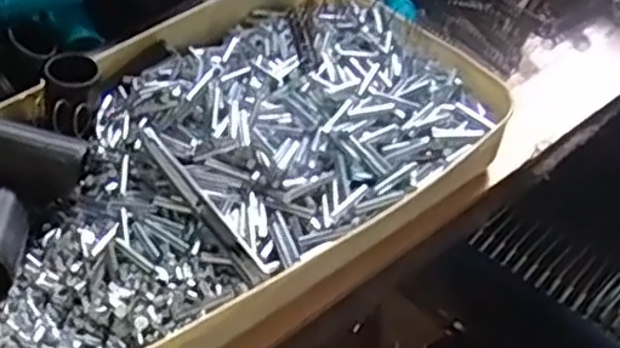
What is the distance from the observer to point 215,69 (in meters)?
0.471

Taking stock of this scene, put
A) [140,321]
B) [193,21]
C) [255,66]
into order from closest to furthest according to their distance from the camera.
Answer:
[140,321]
[255,66]
[193,21]

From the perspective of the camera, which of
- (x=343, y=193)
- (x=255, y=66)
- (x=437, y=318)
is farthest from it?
(x=437, y=318)

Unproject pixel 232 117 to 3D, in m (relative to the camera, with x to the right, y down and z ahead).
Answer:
(-0.045, -0.033, 0.435)

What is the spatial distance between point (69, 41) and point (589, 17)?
383 millimetres

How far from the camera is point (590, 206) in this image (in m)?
0.809

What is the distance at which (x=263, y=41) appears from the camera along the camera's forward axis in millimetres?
494

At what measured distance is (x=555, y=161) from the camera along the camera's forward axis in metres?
0.500

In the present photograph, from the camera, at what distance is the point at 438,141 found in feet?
1.422

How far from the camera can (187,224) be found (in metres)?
0.402

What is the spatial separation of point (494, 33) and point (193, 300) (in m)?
0.332

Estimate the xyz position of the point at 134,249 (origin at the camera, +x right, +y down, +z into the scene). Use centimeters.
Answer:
(-9.1, 3.9, 39.4)

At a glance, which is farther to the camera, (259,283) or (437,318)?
(437,318)

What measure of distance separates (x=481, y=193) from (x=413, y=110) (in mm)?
71

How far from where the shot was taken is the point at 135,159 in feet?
1.417

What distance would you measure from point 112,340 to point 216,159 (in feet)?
0.366

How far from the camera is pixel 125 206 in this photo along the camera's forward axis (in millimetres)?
413

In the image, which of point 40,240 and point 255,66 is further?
point 255,66

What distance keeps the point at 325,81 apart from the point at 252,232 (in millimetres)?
109

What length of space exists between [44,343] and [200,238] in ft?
0.296

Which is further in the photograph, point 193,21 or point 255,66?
point 193,21

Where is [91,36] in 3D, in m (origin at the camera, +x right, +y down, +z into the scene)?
(-0.151, -0.094, 0.517)

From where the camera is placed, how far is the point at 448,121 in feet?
1.456
